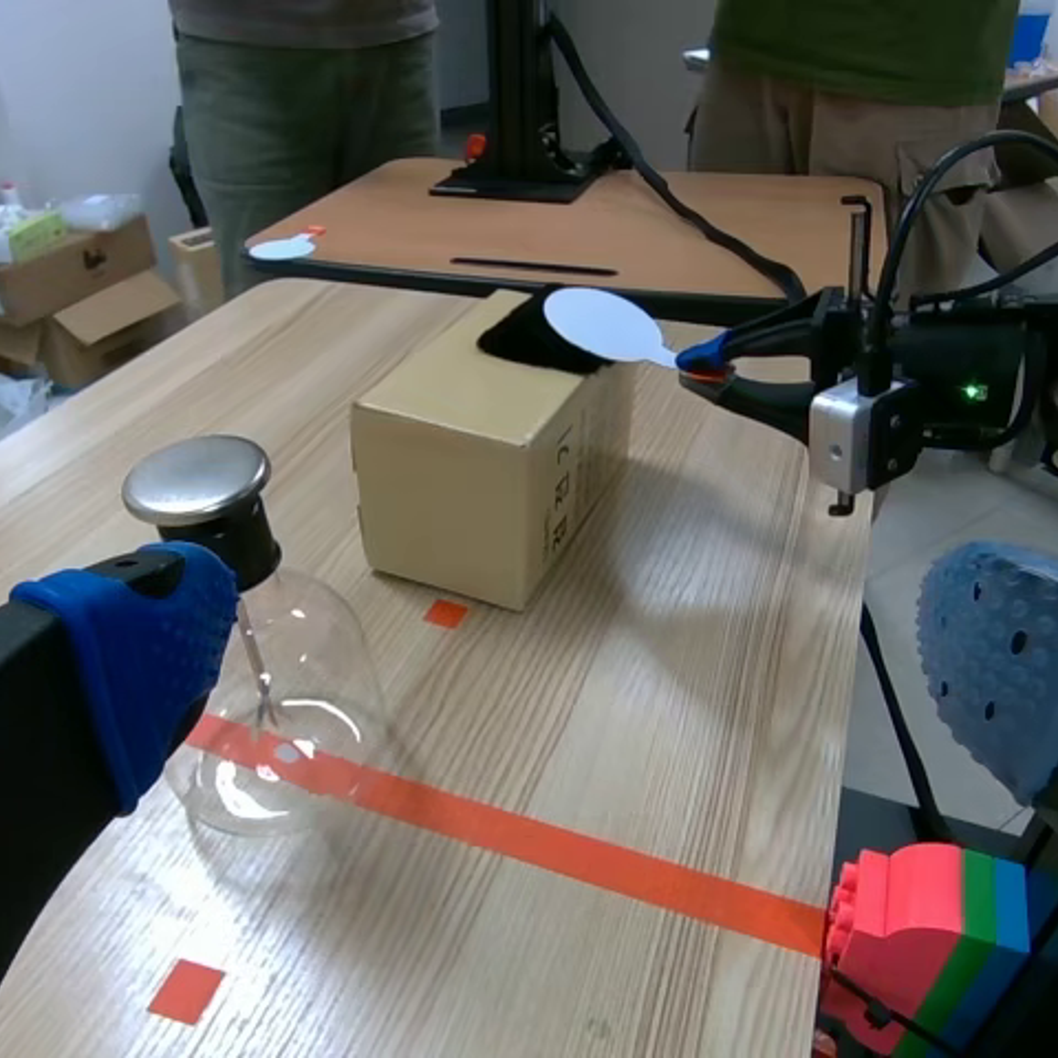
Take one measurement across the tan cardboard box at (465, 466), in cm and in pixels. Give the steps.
True size: about 13.5 cm
Endpoints: (394, 573), (532, 369)
Size in the image = sqrt((532 - 394)^2 + (573 - 369)^2) = 246 px
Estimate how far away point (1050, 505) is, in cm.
188.2
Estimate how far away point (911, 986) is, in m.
0.289
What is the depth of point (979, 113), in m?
1.059
